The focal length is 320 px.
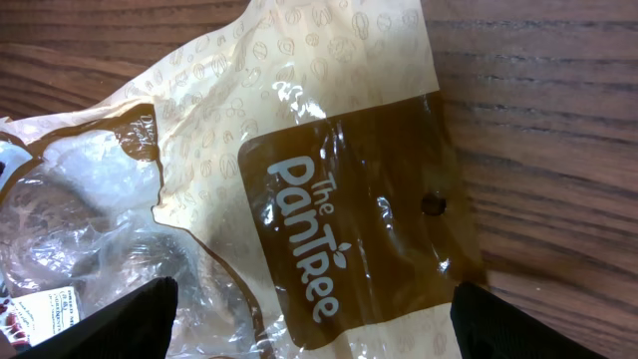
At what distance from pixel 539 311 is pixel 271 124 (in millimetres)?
107

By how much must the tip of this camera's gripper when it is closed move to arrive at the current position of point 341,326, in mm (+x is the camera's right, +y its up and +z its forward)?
(9, -19, 22)

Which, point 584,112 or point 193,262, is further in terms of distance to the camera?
point 193,262

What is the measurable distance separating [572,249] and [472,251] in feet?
0.09

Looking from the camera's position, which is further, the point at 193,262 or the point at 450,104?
the point at 193,262

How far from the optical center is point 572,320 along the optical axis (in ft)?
0.33

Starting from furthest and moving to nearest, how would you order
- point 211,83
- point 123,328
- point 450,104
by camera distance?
point 211,83
point 450,104
point 123,328

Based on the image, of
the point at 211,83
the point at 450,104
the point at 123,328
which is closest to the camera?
the point at 123,328

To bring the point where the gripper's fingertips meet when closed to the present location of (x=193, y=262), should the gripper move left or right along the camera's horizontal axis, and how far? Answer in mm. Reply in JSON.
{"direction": "left", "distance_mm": 48}

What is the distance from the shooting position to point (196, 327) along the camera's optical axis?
129 millimetres

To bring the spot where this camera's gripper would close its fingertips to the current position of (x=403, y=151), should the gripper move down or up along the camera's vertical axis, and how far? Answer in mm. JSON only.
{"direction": "up", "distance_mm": 44}

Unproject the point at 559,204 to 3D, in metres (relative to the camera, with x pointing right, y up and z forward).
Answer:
(0.072, -0.008, 0.095)

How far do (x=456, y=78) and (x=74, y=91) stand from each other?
163mm

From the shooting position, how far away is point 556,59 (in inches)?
3.47

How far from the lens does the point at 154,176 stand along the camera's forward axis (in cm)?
13.3

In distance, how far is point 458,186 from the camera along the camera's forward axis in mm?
103

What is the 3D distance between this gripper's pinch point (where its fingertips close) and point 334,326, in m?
0.03

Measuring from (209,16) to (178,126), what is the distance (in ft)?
0.14

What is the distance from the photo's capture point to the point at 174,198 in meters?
0.13

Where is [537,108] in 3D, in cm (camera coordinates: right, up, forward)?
(6.4, 2.0, 9.2)

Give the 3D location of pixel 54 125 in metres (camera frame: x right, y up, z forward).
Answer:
(-0.117, 0.024, 0.143)

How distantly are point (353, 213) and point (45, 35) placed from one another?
16.2cm

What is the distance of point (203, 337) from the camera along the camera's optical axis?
0.13 meters

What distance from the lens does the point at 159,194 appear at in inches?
5.19

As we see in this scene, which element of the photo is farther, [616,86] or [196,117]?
[196,117]

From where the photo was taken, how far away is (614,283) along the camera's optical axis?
0.10 metres

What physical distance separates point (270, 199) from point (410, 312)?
0.06 meters
